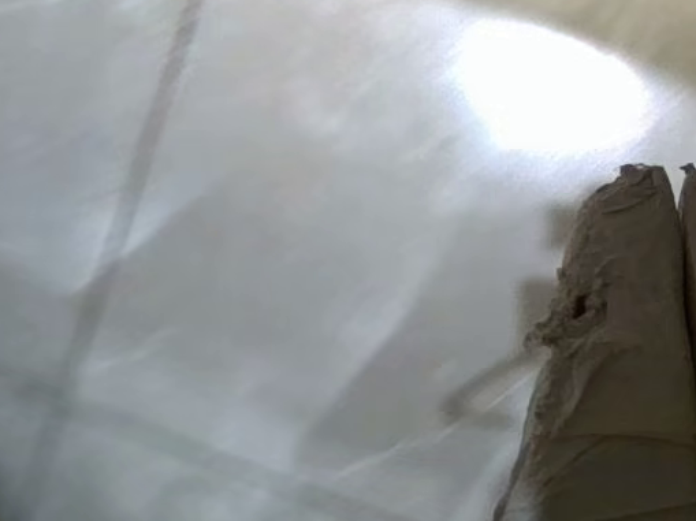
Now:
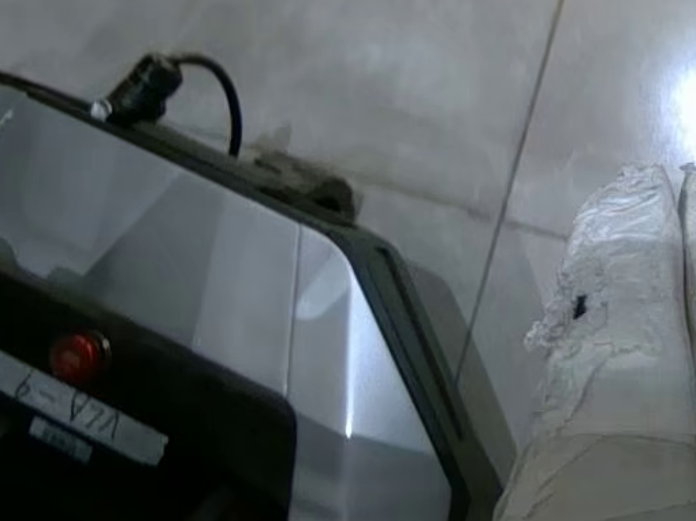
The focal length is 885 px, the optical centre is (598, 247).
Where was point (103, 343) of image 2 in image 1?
out of view
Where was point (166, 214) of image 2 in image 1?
out of view
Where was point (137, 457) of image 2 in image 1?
out of view
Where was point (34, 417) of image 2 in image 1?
out of view
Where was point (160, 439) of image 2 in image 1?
out of view
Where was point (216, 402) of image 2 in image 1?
out of view
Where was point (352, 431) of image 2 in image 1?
out of view
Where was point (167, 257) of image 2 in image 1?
out of view
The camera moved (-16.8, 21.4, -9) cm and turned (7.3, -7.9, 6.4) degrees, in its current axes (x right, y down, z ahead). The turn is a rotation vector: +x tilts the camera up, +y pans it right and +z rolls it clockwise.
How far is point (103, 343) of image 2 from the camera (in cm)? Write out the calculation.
In image 1: out of view, so can't triangulate
Depth by eye ≈ 45.3 cm
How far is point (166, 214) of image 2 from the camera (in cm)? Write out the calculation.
In image 1: out of view, so can't triangulate
Depth by eye ≈ 44.4 cm
